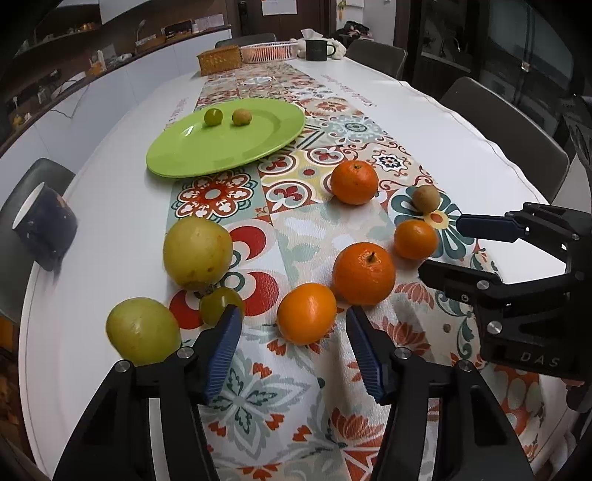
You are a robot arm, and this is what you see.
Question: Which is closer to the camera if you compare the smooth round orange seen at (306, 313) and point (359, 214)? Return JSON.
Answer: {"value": "smooth round orange seen at (306, 313)"}

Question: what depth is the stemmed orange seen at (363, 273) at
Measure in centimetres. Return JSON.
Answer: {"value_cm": 12.2}

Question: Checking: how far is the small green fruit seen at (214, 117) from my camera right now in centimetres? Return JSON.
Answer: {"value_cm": 28.0}

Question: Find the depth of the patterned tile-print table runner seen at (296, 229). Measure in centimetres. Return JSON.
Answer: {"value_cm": 18.0}

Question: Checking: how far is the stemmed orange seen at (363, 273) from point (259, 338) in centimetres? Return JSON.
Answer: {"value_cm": 7.5}

